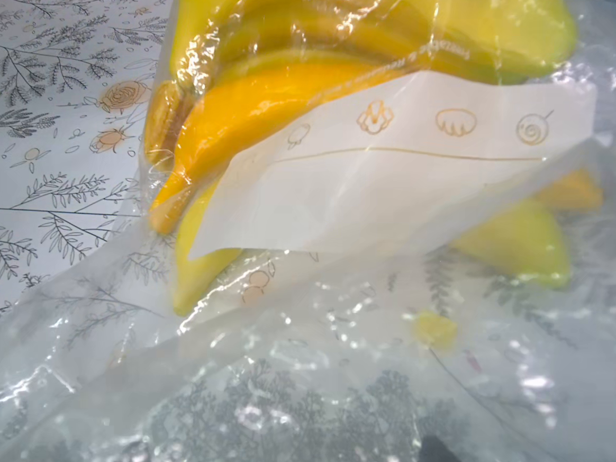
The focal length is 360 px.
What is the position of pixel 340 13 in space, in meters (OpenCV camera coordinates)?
(0.013, -0.088, 0.163)

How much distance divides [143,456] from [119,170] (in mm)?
163

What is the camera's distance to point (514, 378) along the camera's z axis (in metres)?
0.135

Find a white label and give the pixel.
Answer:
(398, 171)

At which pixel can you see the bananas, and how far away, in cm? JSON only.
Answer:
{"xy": [316, 71], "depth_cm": 16.3}

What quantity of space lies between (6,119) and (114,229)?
13.8 centimetres

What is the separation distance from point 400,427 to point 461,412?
0.075 ft

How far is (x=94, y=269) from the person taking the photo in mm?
167

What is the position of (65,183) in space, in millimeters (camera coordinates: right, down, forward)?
(-142, -26, 199)

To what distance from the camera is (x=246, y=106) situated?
156mm

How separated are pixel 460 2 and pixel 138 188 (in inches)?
6.82

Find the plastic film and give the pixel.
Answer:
(316,374)

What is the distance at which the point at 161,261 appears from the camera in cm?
16.8

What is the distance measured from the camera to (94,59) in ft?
0.867

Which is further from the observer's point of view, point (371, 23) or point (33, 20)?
point (33, 20)

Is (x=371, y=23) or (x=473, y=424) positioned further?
(x=371, y=23)

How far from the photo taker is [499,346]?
141 millimetres

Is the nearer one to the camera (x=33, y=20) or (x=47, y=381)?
(x=47, y=381)

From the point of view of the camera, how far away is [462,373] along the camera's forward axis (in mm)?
136

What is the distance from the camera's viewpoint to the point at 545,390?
0.435 feet
